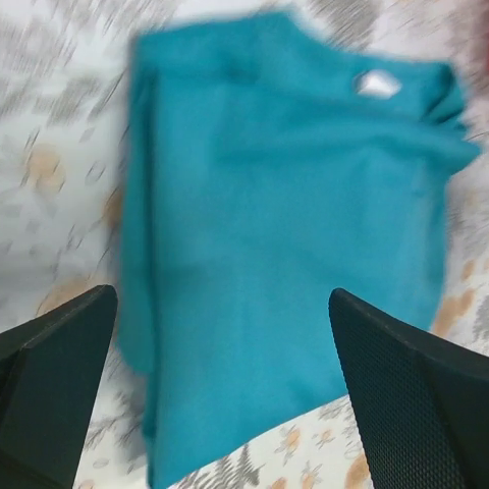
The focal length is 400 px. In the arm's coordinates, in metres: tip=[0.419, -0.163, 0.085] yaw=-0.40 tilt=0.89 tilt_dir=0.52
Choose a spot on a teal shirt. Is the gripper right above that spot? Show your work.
Teal shirt: at (282, 185)
Spot straight below the gripper: (172, 275)
Gap right in the image ≈ 0.062 m
Gap up in the image ≈ 0.037 m
Image right, in the arm's axes = (cos(yaw), sin(yaw)) = (cos(-0.40), sin(-0.40)) = (0.921, -0.389)
Image up, in the arm's axes = (-sin(yaw), cos(yaw)) = (0.389, 0.921)
Move = gap right · image right + gap up · image up = 0.062 · (0.921, -0.389) + 0.037 · (0.389, 0.921) = (0.071, 0.010) m
Goal = tip + move = (0.419, -0.163) + (0.071, 0.010) = (0.490, -0.153) m
Length of the move = √(0.071² + 0.010²) = 0.072 m
Lined up (within 0.02 m)? 0.072 ≥ 0.02, so no
